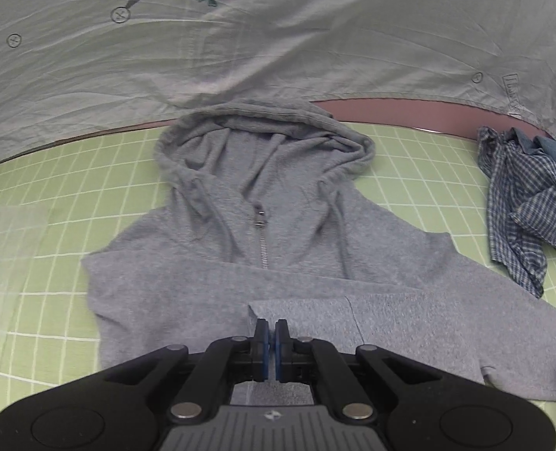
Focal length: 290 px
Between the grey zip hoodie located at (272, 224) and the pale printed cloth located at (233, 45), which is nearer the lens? grey zip hoodie
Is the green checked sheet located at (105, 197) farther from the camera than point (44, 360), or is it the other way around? green checked sheet located at (105, 197)
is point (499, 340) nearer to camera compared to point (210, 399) no
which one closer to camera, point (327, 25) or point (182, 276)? point (182, 276)
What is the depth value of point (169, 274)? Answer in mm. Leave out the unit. 220
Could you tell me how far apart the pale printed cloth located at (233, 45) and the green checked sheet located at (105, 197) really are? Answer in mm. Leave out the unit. 258
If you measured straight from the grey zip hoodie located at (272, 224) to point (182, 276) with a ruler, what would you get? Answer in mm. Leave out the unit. 99
